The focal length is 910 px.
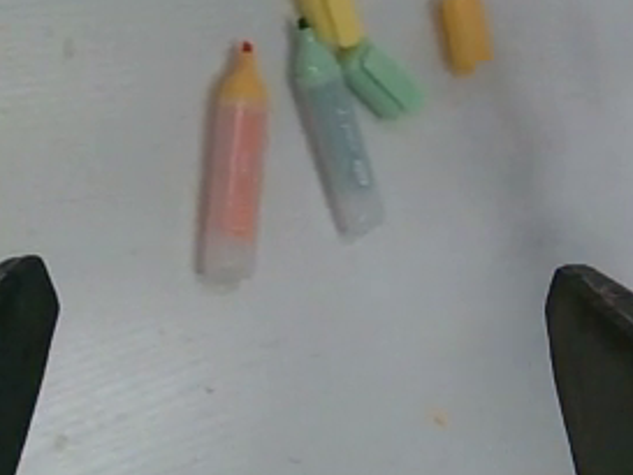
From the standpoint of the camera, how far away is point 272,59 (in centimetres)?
41.2

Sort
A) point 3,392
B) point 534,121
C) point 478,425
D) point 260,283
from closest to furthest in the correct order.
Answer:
1. point 3,392
2. point 260,283
3. point 478,425
4. point 534,121

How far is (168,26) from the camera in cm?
38.0

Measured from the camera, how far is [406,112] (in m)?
0.461

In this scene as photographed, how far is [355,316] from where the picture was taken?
0.440m

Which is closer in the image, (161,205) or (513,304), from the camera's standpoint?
(161,205)

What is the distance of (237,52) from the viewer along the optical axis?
1.309 ft

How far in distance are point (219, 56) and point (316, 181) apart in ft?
0.245

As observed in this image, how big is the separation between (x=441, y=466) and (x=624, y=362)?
376mm

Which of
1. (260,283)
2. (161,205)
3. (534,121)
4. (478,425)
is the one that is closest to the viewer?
(161,205)

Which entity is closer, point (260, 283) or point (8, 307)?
point (8, 307)

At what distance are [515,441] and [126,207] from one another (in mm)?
263

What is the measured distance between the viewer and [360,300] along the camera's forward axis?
0.441 metres

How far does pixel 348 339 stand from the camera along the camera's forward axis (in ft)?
1.432

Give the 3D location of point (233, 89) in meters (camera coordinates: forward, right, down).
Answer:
(0.388, -0.036, -0.064)

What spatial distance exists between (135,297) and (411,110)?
0.541 feet

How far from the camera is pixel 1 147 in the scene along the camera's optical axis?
33.8cm

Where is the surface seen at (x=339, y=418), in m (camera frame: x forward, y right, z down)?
(0.433, 0.011, 0.084)

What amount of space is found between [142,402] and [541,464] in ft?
0.833

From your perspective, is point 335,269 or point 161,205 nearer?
point 161,205

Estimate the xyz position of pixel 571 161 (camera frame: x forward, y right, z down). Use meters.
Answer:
(0.543, 0.153, -0.046)

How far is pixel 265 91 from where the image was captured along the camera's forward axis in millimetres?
410

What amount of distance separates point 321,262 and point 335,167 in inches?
1.76
